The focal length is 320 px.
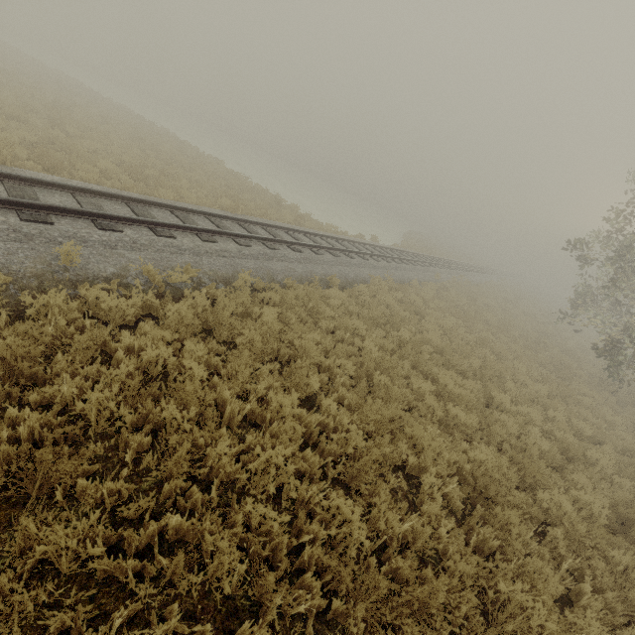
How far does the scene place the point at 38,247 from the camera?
564 centimetres

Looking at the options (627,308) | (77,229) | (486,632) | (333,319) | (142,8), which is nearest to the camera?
(486,632)

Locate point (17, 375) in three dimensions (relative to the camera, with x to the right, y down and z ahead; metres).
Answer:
(-3.71, 0.72, 3.92)

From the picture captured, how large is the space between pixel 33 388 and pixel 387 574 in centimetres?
497

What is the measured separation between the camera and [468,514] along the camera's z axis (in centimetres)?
525

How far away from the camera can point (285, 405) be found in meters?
5.27

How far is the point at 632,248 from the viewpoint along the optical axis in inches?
485

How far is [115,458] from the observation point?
12.2 ft

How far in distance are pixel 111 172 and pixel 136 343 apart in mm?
9520

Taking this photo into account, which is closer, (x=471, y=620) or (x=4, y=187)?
(x=471, y=620)

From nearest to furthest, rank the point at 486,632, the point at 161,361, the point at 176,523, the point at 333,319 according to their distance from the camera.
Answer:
the point at 176,523 < the point at 486,632 < the point at 161,361 < the point at 333,319

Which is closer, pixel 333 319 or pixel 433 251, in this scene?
pixel 333 319

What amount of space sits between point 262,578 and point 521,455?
587 cm

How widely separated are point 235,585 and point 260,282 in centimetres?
644

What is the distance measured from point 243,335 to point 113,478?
3339mm

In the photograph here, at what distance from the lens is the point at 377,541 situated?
13.0 feet

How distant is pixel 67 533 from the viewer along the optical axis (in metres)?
2.79

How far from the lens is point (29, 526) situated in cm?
248

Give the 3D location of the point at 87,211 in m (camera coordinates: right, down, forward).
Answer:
(-4.94, -2.27, 6.82)

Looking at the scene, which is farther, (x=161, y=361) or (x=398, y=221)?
(x=398, y=221)

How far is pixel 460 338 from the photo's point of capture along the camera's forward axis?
39.0 feet

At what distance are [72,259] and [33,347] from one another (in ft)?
8.43

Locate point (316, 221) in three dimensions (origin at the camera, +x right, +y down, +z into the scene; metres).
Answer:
(-0.09, -5.90, 19.56)
